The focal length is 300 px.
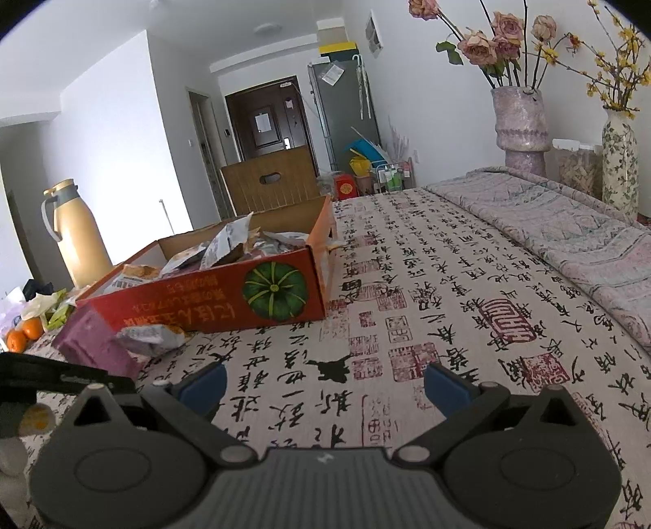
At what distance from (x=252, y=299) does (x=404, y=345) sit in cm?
13.7

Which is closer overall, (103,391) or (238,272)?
(103,391)

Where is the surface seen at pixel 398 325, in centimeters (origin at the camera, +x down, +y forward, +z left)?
(2.5, 24.2, -5.9)

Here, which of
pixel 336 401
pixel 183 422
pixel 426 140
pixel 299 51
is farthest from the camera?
pixel 299 51

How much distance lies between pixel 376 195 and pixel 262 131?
4378 mm

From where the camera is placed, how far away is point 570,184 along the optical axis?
1.321ft

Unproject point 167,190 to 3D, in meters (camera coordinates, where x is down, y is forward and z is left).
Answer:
(-1.004, 2.528, 1.549)

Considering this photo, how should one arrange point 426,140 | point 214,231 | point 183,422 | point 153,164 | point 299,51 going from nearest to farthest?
point 183,422, point 214,231, point 426,140, point 153,164, point 299,51

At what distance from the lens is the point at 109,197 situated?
2.483 metres

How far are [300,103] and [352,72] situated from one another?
1880 millimetres

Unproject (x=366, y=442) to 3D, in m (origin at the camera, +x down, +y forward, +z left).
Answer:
(0.082, 0.152, -0.022)

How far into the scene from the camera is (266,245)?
0.322 m

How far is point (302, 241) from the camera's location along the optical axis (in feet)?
1.029

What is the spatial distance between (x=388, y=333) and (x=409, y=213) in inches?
13.67

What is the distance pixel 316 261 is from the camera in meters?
0.252

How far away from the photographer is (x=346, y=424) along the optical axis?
16.7 centimetres

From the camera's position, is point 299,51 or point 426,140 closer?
point 426,140

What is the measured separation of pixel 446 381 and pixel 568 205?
0.465m

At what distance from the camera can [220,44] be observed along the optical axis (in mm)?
2795

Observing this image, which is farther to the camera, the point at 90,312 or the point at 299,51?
the point at 299,51

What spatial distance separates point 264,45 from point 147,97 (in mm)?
2250

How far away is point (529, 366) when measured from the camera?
16.4 centimetres

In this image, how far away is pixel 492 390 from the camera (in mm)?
78
